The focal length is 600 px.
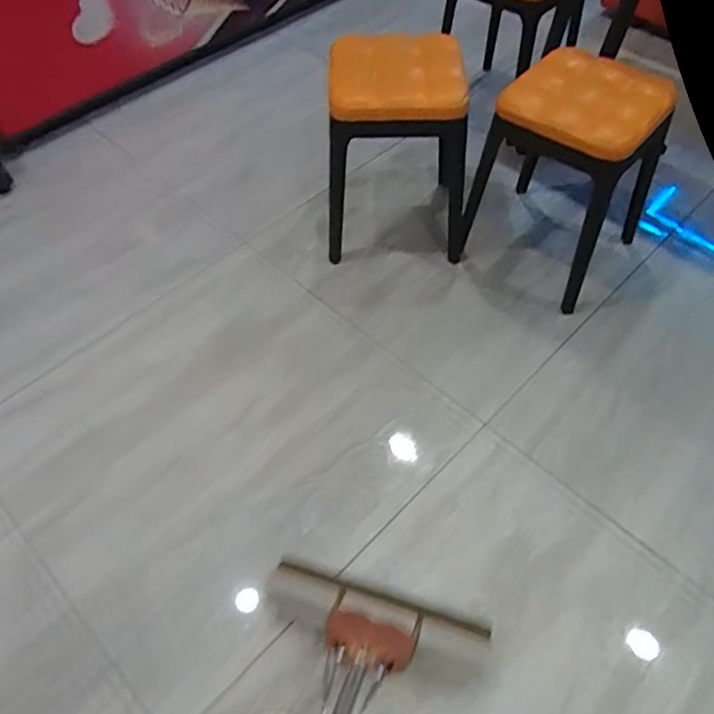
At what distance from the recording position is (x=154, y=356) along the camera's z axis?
139.6 cm

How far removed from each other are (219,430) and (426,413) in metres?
0.430

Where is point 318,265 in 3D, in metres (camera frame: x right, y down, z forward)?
(-0.095, -0.226, 1.477)

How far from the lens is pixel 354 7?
7.109ft

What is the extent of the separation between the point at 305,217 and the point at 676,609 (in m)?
1.166

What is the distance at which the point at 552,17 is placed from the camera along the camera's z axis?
58.58 inches

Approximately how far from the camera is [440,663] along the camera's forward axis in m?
0.914

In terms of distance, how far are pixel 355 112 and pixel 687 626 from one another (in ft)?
3.557

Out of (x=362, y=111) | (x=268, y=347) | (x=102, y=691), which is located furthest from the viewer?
(x=268, y=347)

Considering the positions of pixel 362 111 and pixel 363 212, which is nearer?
pixel 362 111

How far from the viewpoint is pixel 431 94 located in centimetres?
120.8

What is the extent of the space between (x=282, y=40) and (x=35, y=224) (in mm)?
1001

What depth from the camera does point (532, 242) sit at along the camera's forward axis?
5.006ft

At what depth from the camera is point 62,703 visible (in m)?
0.969

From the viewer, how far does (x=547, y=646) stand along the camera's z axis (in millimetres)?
995

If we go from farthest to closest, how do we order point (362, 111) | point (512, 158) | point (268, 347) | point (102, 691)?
1. point (512, 158)
2. point (268, 347)
3. point (362, 111)
4. point (102, 691)

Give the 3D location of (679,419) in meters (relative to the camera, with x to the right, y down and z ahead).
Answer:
(0.657, 0.128, 1.219)

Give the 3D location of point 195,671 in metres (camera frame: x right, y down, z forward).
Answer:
(-0.263, 0.512, 0.973)

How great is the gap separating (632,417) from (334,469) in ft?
2.037

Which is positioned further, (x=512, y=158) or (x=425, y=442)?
(x=512, y=158)

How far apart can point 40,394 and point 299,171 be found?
0.871 meters

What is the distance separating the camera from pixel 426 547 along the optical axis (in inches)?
42.62
